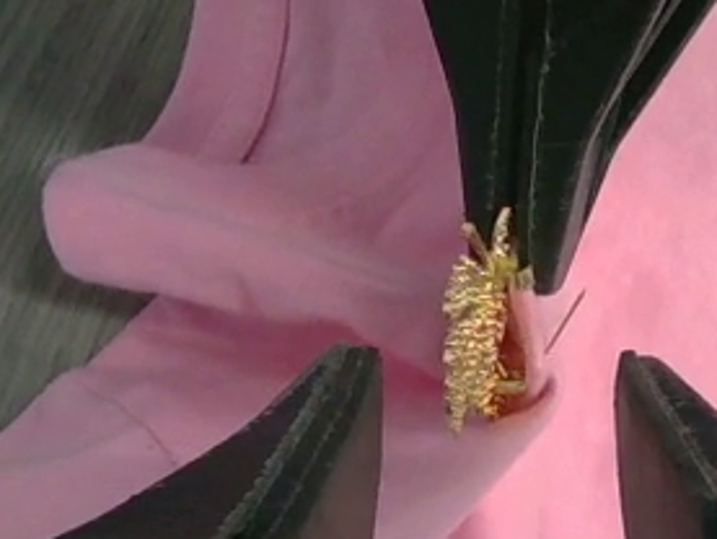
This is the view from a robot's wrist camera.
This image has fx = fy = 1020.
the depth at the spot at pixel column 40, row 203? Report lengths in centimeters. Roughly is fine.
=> 23 centimeters
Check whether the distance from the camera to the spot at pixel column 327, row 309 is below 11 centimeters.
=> no
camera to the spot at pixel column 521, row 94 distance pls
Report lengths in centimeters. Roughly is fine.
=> 15 centimeters
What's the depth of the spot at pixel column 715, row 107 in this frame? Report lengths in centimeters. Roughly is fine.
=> 28 centimeters
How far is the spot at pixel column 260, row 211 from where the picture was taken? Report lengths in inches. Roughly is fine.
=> 9 inches
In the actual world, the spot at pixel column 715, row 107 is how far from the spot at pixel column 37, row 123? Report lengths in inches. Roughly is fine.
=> 7 inches
